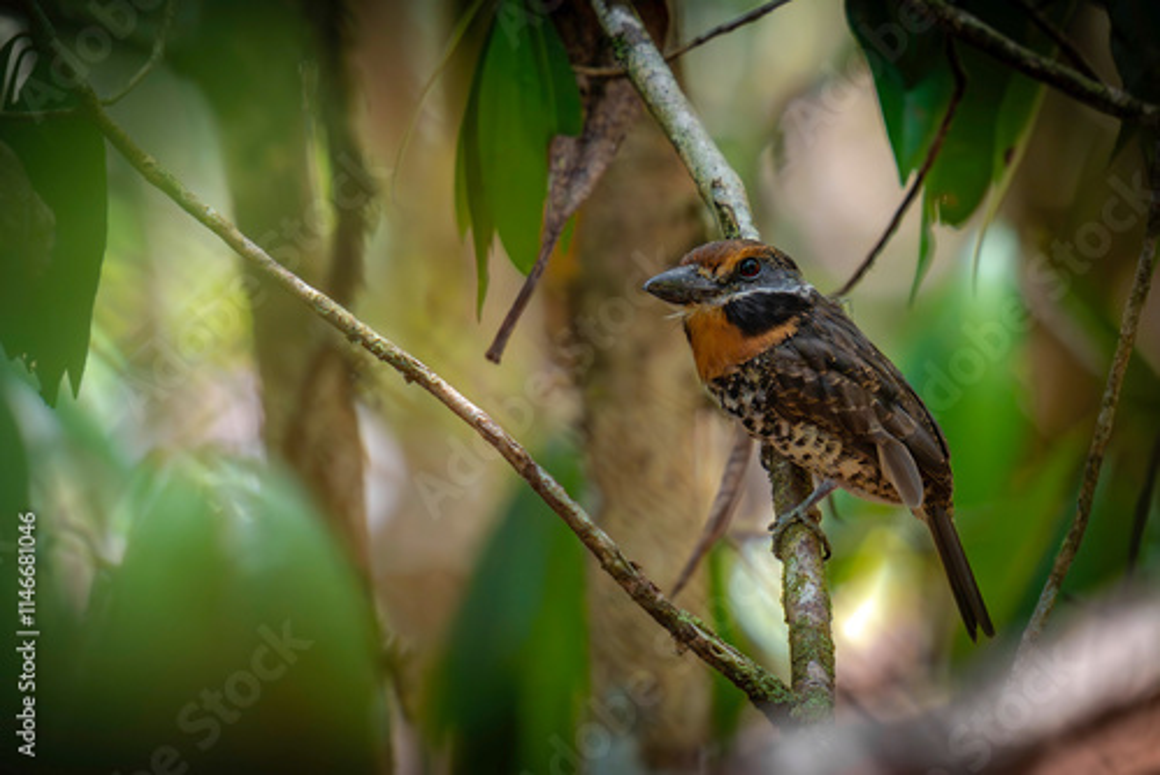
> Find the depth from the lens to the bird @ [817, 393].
552 millimeters
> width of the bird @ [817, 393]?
48 millimeters
